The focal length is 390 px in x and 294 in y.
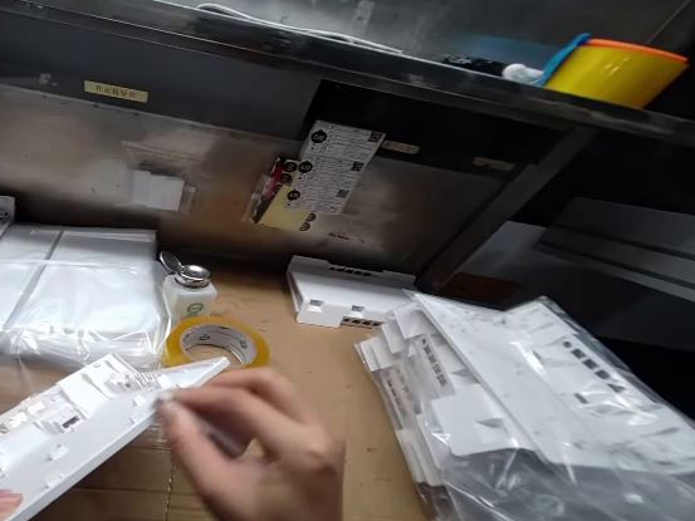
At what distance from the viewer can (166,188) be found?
1.702ft

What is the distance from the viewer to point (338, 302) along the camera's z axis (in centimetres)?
59.2

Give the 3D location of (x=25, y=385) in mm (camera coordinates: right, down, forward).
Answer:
(-278, 148, 272)

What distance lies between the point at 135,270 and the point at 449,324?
370mm

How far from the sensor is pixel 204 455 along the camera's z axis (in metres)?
0.167

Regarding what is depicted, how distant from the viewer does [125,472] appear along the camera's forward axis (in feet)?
0.854

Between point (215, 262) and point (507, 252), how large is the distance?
60.0 cm

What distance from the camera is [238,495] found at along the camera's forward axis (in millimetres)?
159

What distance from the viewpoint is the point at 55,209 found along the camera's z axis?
49.2 centimetres

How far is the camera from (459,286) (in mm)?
1008

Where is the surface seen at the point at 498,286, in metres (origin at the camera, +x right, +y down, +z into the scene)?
(0.299, 0.078, 1.003)

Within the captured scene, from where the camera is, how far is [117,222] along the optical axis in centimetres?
53.0

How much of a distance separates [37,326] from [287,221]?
0.415 meters

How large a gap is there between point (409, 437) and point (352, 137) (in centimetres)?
47.4

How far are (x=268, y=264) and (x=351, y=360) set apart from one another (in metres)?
0.258

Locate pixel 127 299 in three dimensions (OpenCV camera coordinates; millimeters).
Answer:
(-241, 57, 394)

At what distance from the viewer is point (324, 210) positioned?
635 mm

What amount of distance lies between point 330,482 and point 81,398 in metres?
0.223
